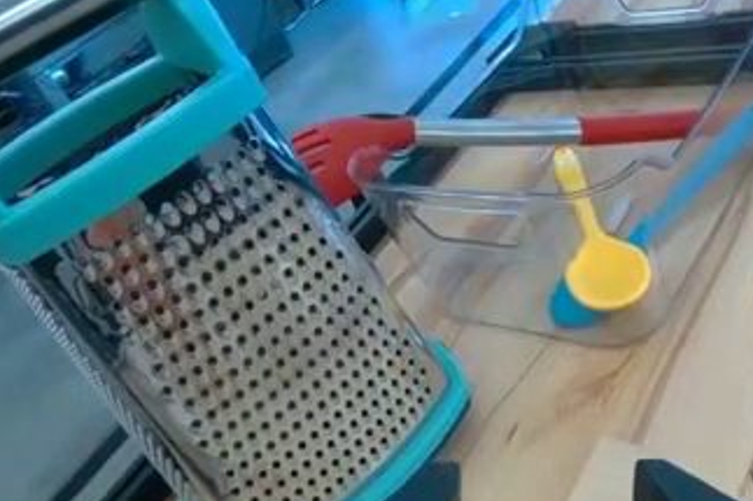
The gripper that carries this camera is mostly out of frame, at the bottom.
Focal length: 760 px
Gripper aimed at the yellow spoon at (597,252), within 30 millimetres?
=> No.
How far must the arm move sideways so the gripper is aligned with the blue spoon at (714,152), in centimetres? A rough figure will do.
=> Right 13 centimetres.
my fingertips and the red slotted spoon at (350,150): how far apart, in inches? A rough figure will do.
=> 14 inches.
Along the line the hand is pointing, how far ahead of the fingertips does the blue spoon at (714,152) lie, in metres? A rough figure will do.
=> 0.37 metres.
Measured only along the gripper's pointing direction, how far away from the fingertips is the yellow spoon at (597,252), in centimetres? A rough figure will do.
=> 31 centimetres.
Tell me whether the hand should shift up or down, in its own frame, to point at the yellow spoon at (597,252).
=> Down.
